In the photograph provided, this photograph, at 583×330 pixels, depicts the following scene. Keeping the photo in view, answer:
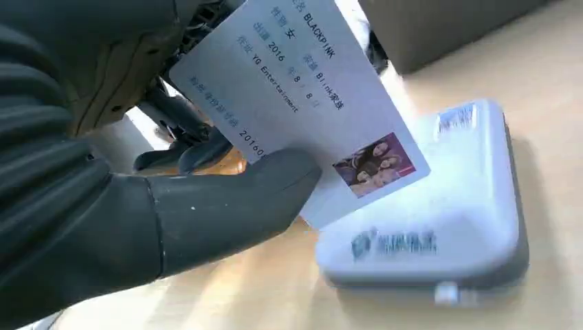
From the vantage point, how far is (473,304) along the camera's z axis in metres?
0.12

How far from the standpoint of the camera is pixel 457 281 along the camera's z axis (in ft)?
0.39

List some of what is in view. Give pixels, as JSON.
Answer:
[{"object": "grey card sensor", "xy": [440, 220]}, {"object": "white card", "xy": [303, 102]}]
